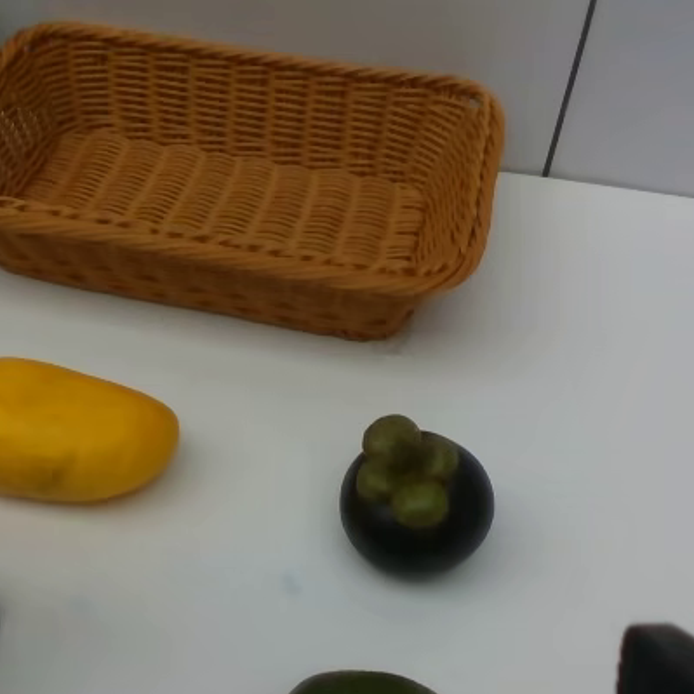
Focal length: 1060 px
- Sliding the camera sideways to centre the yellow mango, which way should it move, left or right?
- left
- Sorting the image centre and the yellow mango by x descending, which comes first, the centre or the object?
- the centre
